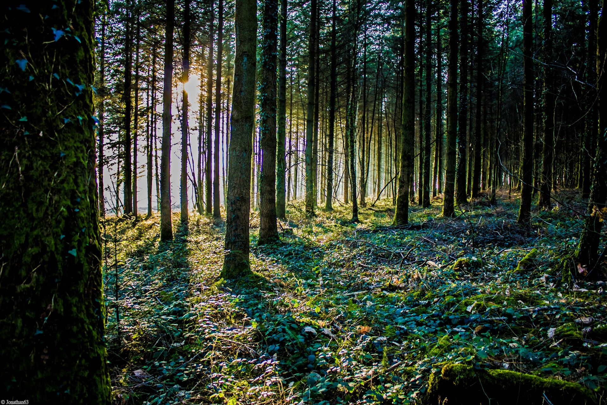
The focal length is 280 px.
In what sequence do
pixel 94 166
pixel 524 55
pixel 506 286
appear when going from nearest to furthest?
pixel 94 166
pixel 506 286
pixel 524 55

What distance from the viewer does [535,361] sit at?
8.29 feet

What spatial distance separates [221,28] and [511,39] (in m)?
23.6

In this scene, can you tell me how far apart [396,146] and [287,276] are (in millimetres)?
19143

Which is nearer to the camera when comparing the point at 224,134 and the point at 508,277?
the point at 508,277

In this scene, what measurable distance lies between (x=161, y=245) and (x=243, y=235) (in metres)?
6.07

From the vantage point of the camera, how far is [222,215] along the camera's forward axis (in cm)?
2106

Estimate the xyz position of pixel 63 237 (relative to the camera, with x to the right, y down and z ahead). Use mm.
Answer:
(-1603, 233, 1850)

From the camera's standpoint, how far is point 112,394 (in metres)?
2.66

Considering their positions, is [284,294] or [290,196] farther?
[290,196]

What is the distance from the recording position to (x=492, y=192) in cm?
1500

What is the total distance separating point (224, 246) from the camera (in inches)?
241

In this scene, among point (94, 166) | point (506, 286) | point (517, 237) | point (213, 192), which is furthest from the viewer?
point (213, 192)

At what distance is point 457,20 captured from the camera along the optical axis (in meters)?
10.9

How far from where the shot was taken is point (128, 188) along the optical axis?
18000 millimetres

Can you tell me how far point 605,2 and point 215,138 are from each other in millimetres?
16899

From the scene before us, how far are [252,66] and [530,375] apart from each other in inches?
253

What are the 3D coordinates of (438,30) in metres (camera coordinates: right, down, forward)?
(8.50, -10.80, 17.42)

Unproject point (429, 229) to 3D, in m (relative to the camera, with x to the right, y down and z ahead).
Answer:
(4.06, 0.87, 8.93)

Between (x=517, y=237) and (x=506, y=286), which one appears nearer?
(x=506, y=286)

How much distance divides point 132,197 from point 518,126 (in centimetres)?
3169

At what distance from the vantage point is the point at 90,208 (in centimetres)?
205

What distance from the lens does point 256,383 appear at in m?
2.92
